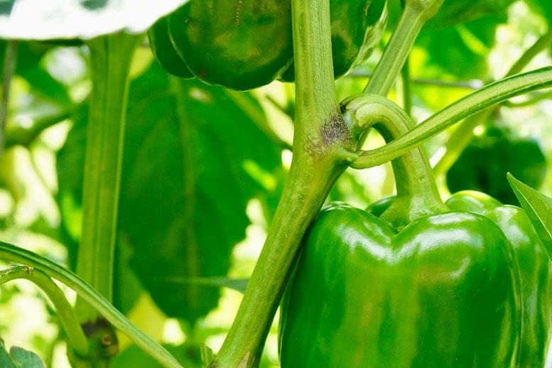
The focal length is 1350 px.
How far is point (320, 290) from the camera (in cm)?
46.2
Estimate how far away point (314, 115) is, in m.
0.44
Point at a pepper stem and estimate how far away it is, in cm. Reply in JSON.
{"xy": [402, 166], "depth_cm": 49.6}
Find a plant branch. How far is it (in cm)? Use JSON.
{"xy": [469, 109], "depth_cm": 42.2}
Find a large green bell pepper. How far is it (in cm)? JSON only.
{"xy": [398, 337], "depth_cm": 45.7}
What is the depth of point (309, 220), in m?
0.45
